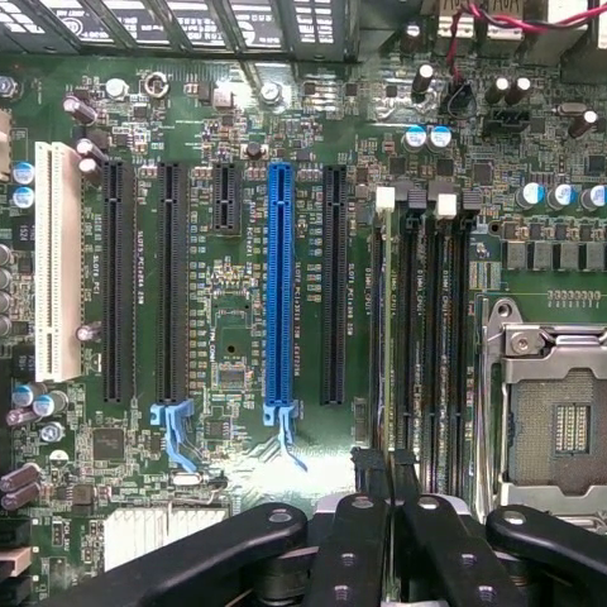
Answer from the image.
Quick one: depth of the motherboard? The camera is 18.8 cm from the motherboard.
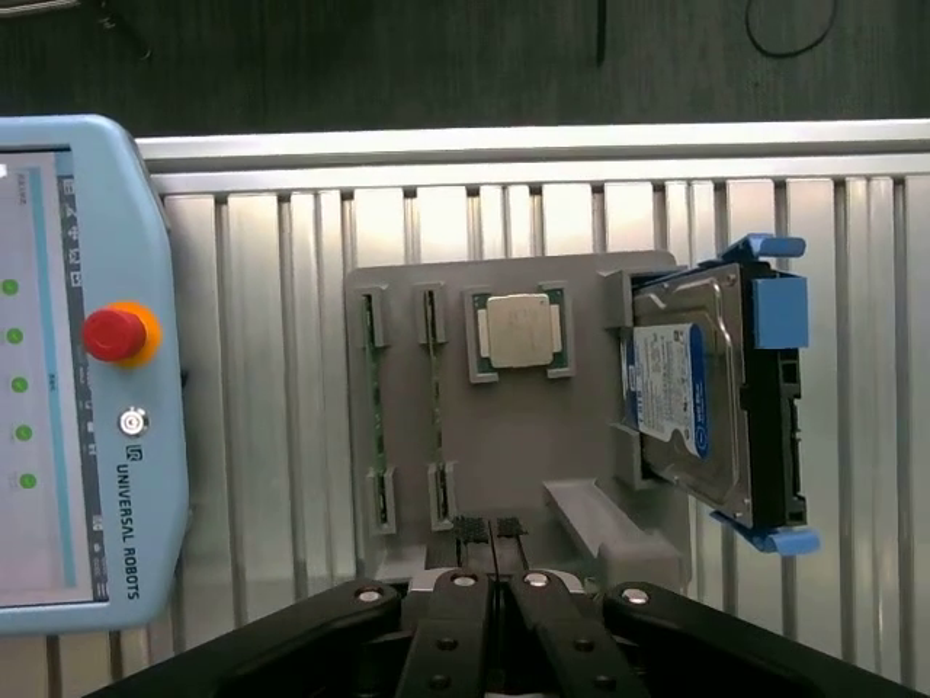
Quick one: depth of the hard drive? The camera is 23.4 cm from the hard drive.
